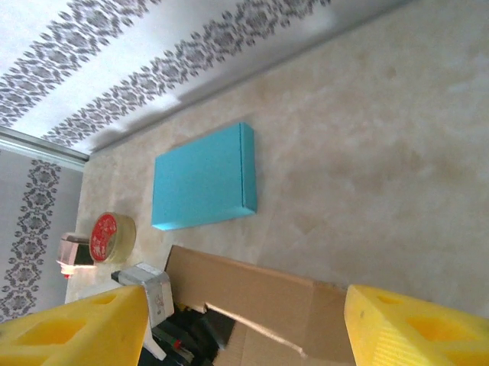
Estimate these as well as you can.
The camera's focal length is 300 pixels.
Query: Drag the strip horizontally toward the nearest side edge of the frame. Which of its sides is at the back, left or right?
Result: right
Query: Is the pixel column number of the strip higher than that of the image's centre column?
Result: no
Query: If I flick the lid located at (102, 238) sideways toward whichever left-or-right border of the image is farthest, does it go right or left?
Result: right
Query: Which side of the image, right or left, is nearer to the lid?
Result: left
